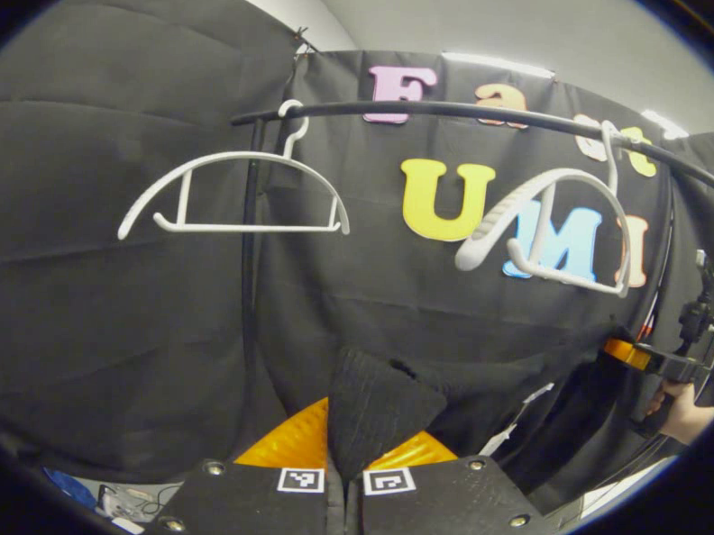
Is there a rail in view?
yes
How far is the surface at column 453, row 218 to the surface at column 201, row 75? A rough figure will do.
roughly 40 inches
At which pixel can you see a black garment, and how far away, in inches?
column 379, row 406, 4 inches
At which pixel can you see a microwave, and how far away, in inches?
I don't see a microwave.
